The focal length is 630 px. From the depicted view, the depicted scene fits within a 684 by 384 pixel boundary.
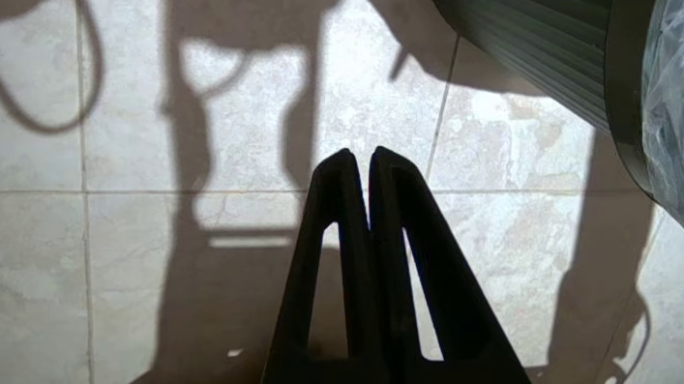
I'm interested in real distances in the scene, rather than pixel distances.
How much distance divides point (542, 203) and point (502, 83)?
14.5 centimetres

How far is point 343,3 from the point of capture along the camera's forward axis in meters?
0.506

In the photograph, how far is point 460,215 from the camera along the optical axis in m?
0.633

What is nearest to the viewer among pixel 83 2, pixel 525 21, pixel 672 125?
pixel 672 125

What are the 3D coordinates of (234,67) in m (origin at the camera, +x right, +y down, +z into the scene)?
(-0.090, -0.100, 0.501)

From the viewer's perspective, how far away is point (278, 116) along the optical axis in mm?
530

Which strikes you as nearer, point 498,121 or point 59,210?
point 59,210

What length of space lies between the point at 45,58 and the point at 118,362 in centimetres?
29.4

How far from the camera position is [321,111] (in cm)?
54.0

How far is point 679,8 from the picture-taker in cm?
23.3

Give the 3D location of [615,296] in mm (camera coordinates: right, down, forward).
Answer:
(313, 121, 751)

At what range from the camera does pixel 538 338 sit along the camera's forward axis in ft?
2.437

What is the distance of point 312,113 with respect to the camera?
53.8 centimetres

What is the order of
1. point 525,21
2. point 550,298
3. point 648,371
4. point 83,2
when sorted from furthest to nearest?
1. point 648,371
2. point 550,298
3. point 83,2
4. point 525,21

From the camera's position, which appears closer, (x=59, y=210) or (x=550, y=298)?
(x=59, y=210)

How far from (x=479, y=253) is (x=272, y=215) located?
0.228m

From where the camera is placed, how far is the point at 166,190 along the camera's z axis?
527 mm

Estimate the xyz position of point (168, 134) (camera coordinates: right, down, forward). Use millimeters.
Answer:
(-145, -47, 508)

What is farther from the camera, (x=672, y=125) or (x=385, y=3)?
(x=385, y=3)

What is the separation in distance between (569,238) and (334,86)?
0.323m

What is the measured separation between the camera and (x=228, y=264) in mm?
578

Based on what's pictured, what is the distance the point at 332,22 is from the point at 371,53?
0.044 metres

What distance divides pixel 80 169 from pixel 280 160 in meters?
0.165
